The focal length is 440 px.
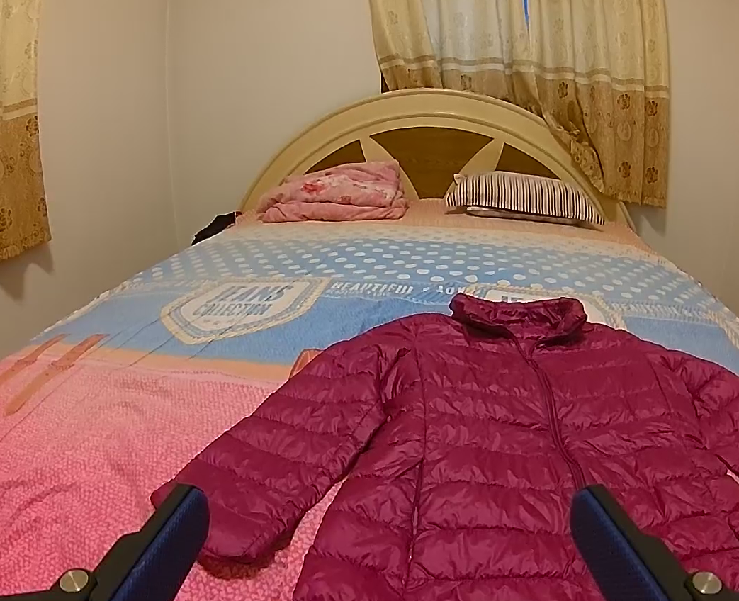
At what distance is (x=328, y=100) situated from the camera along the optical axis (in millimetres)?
1961

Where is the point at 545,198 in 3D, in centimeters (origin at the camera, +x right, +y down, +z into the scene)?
(67.3, -41.4, 157.3)

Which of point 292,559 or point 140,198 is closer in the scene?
point 292,559

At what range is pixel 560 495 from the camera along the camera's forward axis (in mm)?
329

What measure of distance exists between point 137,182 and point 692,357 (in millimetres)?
2344

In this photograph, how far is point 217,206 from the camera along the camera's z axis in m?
2.246

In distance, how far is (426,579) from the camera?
0.874ft

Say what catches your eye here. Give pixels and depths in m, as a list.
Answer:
- bedspread (51,462): 0.389 m
- magenta quilted jacket (497,490): 0.335 m
- folded pink blanket (338,201): 1.625 m
- striped pillow (522,200): 1.593 m

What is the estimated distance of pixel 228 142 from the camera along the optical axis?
2123 mm

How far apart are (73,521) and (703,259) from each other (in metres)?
2.493

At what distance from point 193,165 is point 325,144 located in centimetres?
78.1

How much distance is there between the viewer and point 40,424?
457mm

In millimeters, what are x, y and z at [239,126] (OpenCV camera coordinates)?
(-676, -921, 2085)

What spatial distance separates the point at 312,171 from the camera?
2.049m

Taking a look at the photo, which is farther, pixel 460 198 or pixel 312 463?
pixel 460 198

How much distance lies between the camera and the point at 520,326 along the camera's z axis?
2.243 ft

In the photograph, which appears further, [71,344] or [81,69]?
[81,69]

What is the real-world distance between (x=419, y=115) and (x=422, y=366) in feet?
5.394
